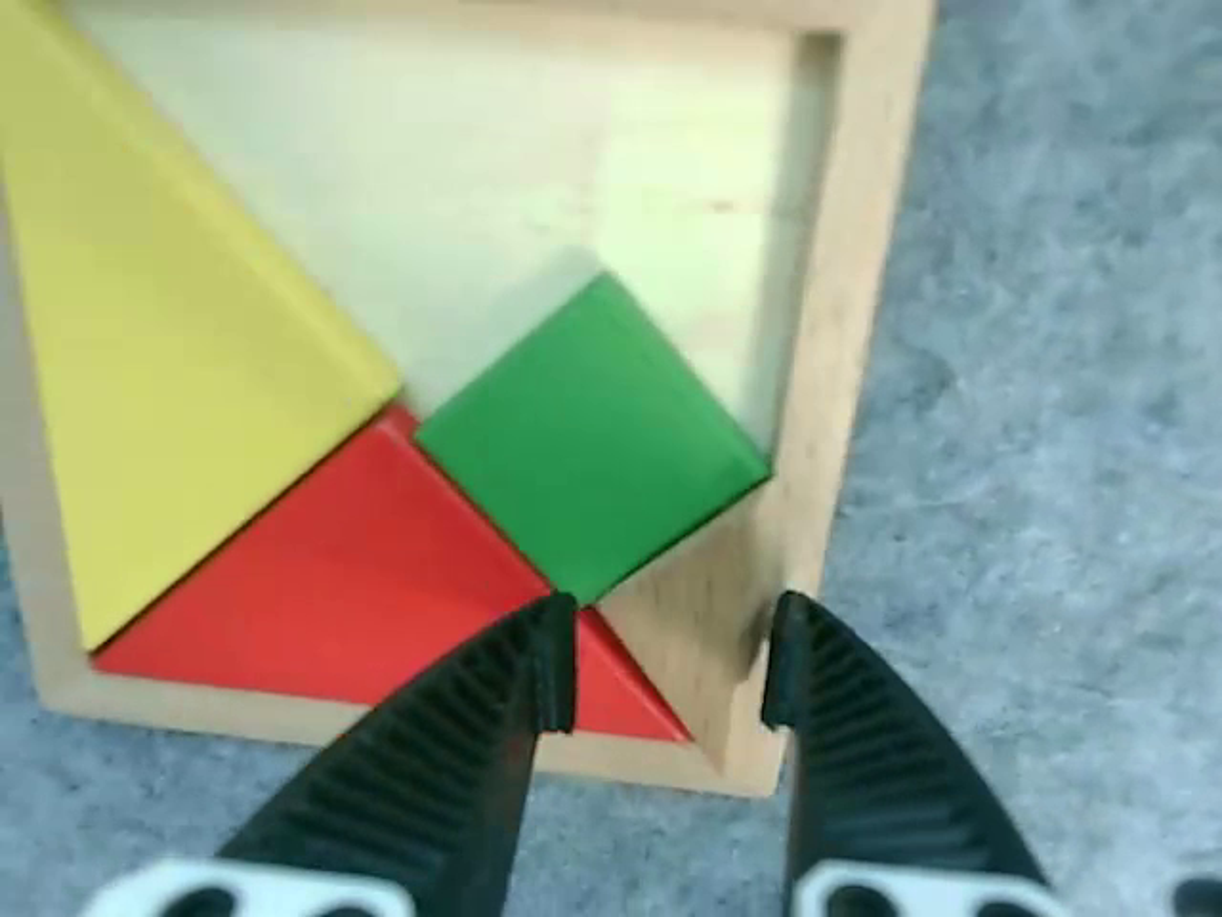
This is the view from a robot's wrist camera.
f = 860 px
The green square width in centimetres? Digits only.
3.5

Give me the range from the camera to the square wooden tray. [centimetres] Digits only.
10.9

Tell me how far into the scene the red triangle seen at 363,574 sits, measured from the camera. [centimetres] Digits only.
12.6

